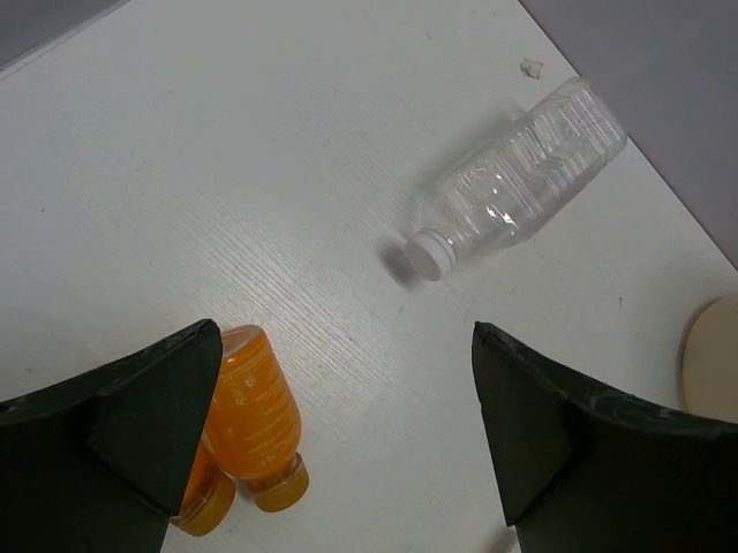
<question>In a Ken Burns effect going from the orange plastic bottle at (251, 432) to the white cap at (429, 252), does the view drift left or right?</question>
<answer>right</answer>
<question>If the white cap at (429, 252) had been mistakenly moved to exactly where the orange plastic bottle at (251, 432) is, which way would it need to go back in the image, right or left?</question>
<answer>right</answer>
